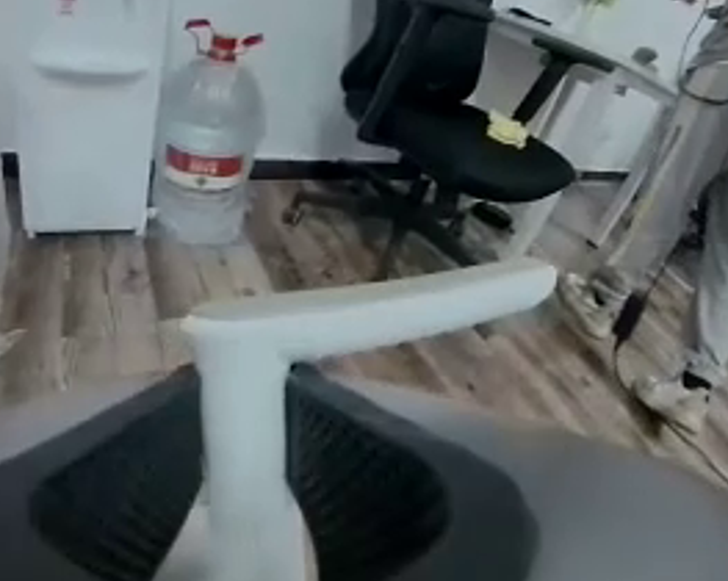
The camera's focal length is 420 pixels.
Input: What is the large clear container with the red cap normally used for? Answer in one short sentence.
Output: It is normally used to hold drinking water.
Input: Determine whether the spot at pixel (350, 109) is positioned at a distance of less than 52 centimetres from the camera. Reply YES or NO.
Output: NO
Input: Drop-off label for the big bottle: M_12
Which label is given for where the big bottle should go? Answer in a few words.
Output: M_12
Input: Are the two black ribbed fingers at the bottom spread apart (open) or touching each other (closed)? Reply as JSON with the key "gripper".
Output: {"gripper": "open"}
Input: i need the depth for the spot at (250, 480)
Give it in centimetres.
Output: Approximately 11.7 centimetres.
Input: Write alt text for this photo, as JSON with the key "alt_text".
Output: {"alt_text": "A white armrest-like bar close to the camera, with a large clear bottle, a black office chair and a person's legs on a wood-look floor behind it."}
Input: What's the camera's distance to the spot at pixel (552, 192) (centimetres)?
Output: About 99.7 centimetres from the camera.
